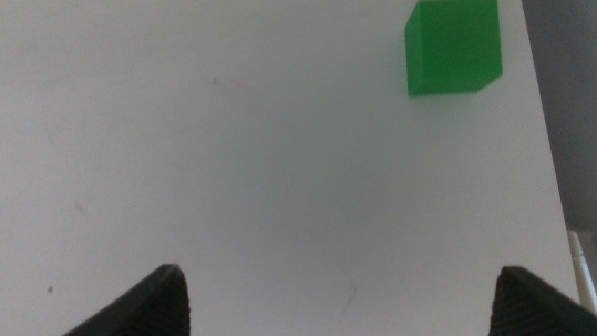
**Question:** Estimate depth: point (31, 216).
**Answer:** 14.2 inches or so.

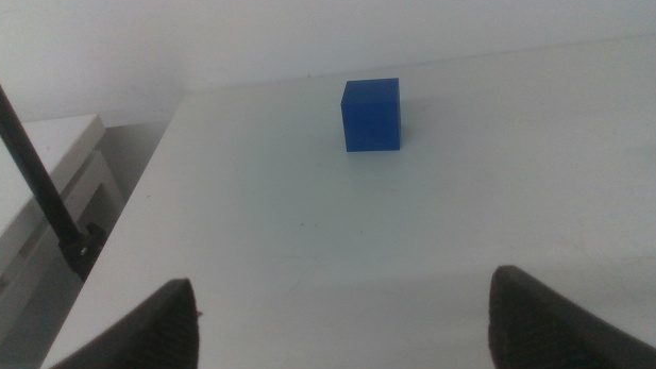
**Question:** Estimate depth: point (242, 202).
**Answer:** 15.7 inches or so.

